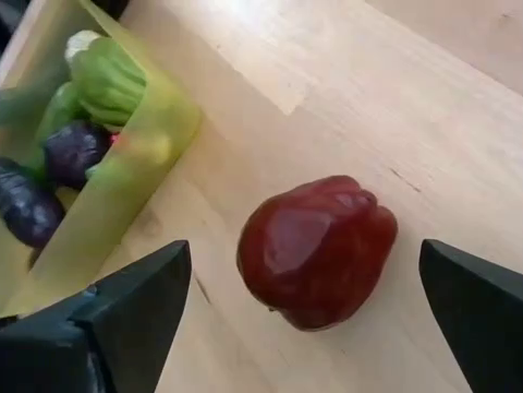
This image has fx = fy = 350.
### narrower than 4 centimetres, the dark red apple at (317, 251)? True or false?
False.

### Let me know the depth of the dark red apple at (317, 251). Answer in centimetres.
17 centimetres.

